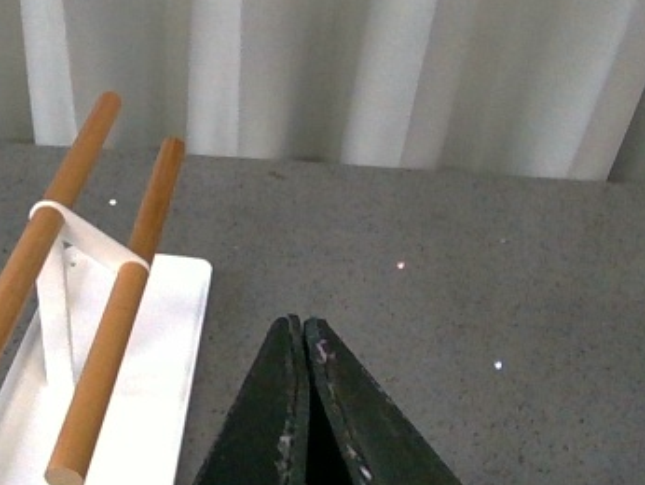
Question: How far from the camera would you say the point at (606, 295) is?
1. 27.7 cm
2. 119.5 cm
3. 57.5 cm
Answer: 3

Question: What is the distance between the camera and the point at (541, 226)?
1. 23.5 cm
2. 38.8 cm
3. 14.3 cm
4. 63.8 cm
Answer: 4

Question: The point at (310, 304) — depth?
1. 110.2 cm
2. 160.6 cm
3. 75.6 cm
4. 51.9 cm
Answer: 4

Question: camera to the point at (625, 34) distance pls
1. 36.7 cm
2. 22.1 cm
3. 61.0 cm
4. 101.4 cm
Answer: 3

